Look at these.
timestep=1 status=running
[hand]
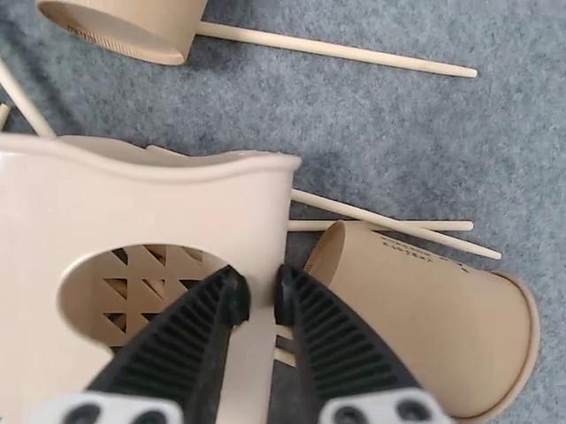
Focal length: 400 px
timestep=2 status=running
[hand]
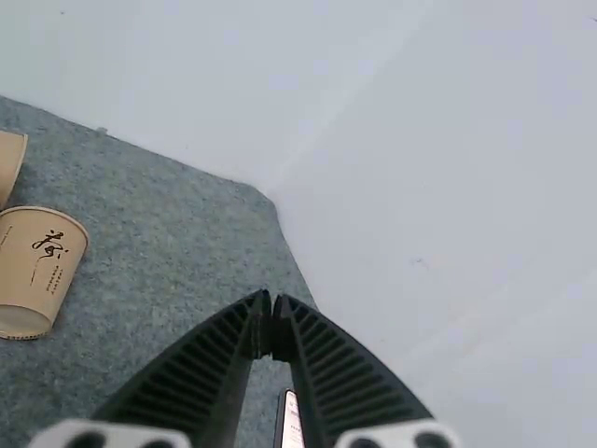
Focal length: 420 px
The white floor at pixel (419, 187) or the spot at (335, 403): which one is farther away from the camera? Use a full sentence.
Of the white floor at pixel (419, 187) and the spot at (335, 403), the one farther from the camera is the white floor at pixel (419, 187).
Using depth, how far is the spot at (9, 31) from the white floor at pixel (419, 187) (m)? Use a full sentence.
A straight line from the spot at (9, 31) to the white floor at pixel (419, 187) would be 0.555 metres long.
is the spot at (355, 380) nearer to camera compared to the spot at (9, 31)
Yes
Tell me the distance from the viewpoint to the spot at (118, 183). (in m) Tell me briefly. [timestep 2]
The spot at (118, 183) is at a depth of 0.571 metres.
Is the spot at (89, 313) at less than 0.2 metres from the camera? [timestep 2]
No
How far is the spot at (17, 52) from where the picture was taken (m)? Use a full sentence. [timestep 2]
The estimated depth of the spot at (17, 52) from the camera is 0.501 metres.
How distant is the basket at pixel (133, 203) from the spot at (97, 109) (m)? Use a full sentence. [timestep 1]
The segment joining the spot at (97, 109) and the basket at pixel (133, 203) has a length of 0.095 metres.
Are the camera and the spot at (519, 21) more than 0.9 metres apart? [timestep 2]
No
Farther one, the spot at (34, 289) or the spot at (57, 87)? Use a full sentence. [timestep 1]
Comparing the spot at (34, 289) with the spot at (57, 87), the object at greater depth is the spot at (57, 87).
